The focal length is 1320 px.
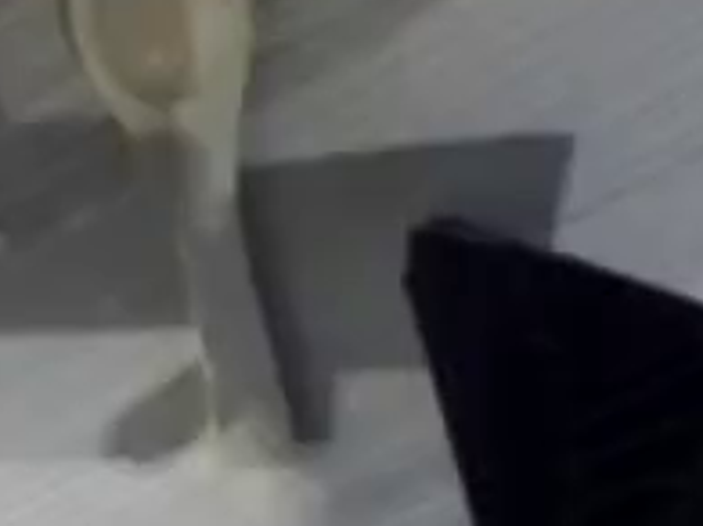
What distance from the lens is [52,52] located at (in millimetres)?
182

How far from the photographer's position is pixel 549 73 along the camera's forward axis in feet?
0.658

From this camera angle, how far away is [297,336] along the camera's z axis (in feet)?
0.722

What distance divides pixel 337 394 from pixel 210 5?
0.078 metres

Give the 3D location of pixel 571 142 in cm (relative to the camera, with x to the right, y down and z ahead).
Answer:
(3.2, -1.9, 20.9)

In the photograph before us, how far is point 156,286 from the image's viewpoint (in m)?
0.209

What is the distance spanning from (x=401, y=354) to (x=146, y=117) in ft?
0.214

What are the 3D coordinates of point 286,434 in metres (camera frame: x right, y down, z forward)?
(-0.012, 0.029, 0.229)

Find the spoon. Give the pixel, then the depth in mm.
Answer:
[189,178], 194 mm

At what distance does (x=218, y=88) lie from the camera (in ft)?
0.608

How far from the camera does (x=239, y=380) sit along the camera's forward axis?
0.721 feet

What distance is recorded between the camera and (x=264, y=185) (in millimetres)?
202

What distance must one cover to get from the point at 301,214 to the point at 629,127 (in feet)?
0.166

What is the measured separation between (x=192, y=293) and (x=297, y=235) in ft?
0.062

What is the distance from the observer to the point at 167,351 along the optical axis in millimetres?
217
